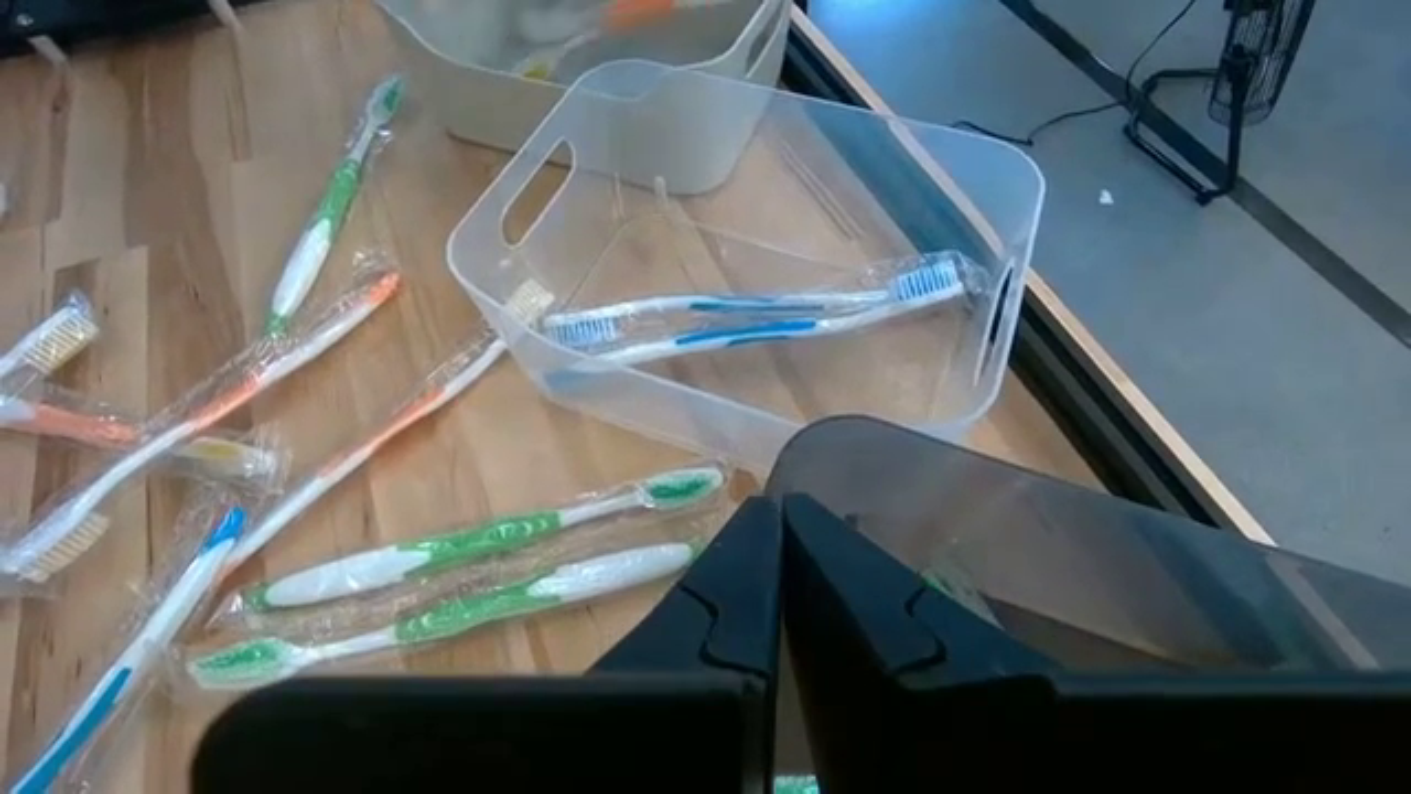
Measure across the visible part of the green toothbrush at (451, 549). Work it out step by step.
Real span ≈ 18.5 cm
Edge pixels: (247, 603), (724, 477)
Span in pixels = √((724 − 247)² + (603 − 477)²) = 493 px
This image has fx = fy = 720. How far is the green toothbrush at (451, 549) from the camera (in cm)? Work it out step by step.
Depth = focal length × real span ÷ span in pixels = 720 × 18.5 ÷ 493 = 27.0 cm
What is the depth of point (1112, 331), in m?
1.363
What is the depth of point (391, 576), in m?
0.266
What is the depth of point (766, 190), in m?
0.380
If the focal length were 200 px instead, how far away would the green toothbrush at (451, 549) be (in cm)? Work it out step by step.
Depth = focal length × real span ÷ span in pixels = 200 × 18.5 ÷ 493 = 7.5 cm
